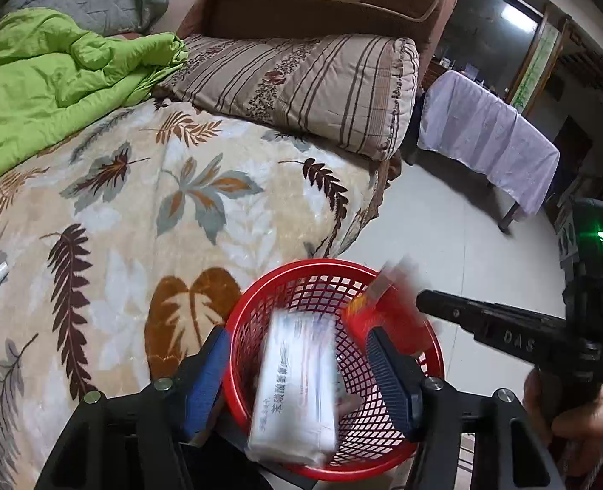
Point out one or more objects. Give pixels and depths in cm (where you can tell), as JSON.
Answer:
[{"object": "cloth-covered table", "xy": [488, 137], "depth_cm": 126.5}, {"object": "red mesh basket", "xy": [390, 457]}, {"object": "white box", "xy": [297, 388]}, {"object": "leaf-patterned blanket", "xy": [174, 201], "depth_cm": 28.2}, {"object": "green quilt", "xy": [46, 86]}]

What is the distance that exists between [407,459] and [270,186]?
0.344 meters

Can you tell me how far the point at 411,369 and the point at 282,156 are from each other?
14.99 inches

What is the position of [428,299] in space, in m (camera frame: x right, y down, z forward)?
(0.099, 0.041, 0.184)

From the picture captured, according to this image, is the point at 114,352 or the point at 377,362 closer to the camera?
the point at 377,362

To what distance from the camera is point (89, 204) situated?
25.0cm

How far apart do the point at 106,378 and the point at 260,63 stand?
644 millimetres

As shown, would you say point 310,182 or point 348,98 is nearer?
point 310,182

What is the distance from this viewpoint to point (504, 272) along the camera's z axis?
3.783 feet

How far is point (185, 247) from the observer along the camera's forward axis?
0.245m

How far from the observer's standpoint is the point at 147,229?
244 mm

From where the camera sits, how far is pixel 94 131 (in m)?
0.380

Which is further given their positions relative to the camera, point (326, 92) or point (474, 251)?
point (474, 251)

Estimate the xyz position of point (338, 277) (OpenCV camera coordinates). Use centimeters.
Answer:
(4.0, 3.5, 27.7)

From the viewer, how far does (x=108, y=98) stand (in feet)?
1.333

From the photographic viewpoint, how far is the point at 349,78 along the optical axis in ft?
1.408

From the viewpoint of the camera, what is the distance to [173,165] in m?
0.324

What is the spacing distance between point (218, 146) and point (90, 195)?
0.217m
